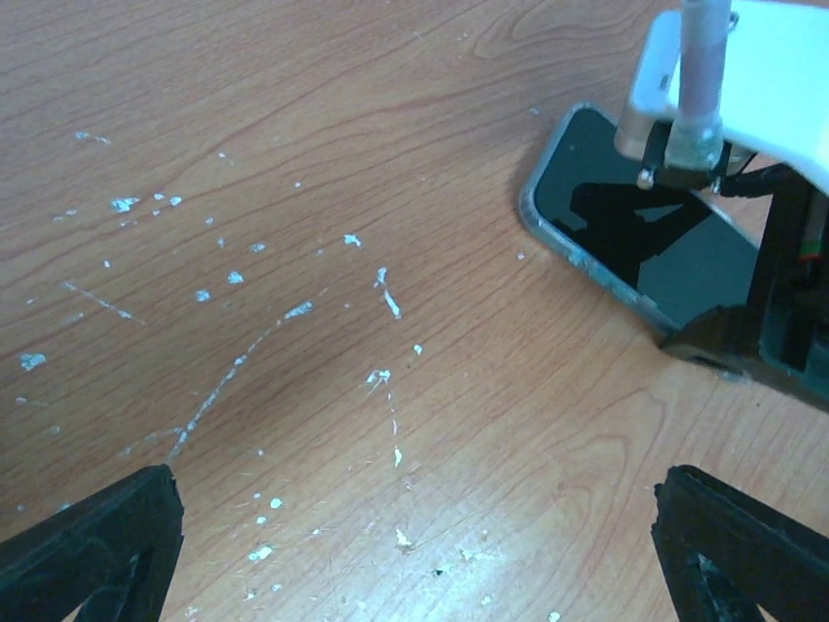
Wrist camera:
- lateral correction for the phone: Right.
